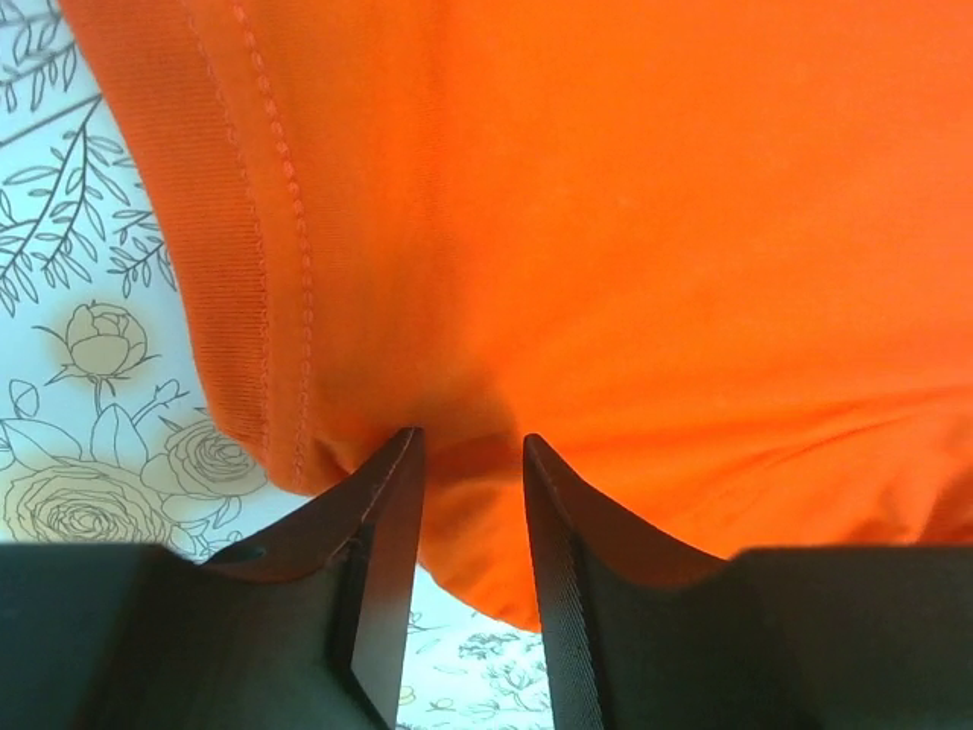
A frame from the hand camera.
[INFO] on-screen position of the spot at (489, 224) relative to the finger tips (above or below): above
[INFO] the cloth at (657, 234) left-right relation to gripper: right
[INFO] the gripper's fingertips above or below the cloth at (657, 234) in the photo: below
